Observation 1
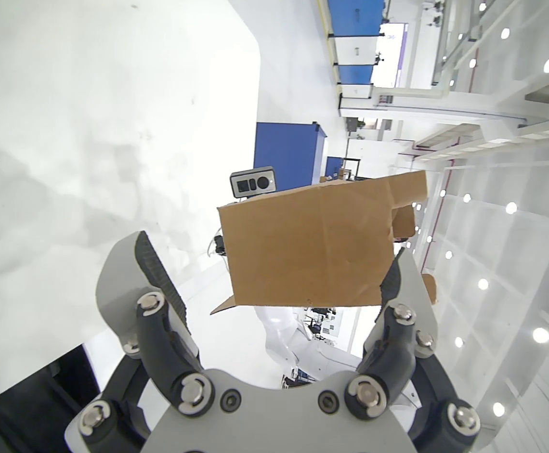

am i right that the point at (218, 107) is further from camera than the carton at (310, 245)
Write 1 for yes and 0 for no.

1

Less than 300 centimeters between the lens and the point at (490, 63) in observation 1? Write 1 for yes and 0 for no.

0

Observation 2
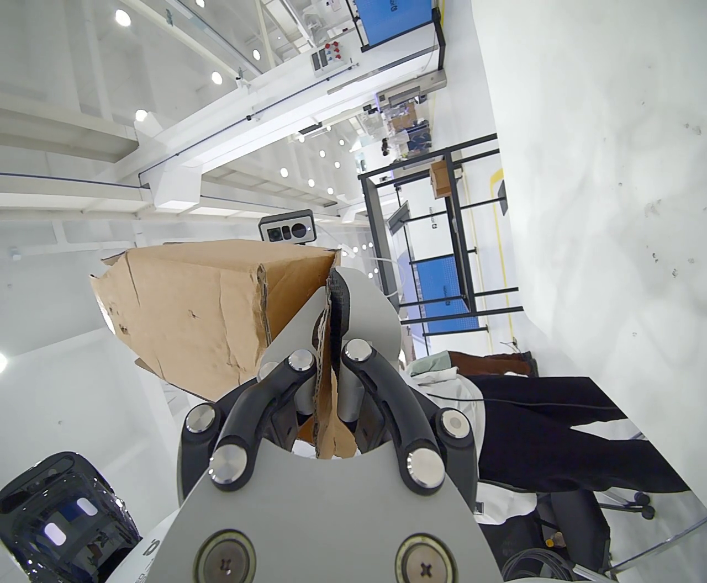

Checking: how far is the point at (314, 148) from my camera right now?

About 533.6 centimeters

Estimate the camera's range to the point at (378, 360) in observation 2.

About 8.4 centimeters

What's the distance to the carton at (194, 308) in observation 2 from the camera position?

About 12.2 centimeters

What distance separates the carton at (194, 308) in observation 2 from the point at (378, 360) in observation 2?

About 9.0 centimeters

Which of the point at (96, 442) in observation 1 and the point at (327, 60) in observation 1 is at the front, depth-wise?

The point at (96, 442) in observation 1

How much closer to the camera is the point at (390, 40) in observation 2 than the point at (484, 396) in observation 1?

116.3 centimeters

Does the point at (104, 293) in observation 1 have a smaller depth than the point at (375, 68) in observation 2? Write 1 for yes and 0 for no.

1

